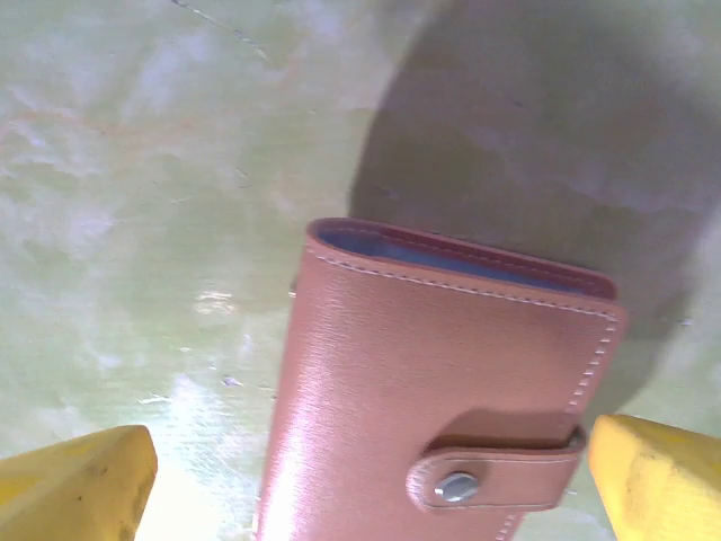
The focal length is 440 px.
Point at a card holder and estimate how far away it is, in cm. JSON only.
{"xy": [446, 360], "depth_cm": 9.6}
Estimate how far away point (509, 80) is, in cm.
9.4
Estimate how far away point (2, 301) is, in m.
0.128
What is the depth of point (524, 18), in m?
0.089
